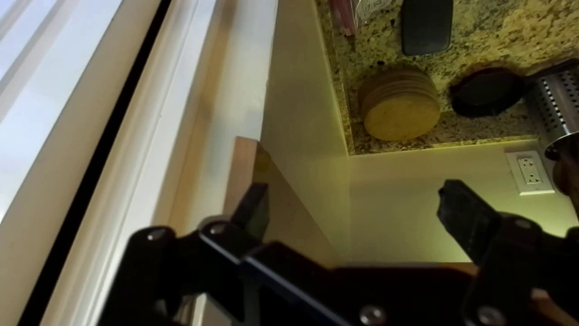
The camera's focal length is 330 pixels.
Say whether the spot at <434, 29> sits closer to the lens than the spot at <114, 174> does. no
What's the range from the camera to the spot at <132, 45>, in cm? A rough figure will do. 30
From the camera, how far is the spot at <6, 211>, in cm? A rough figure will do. 20
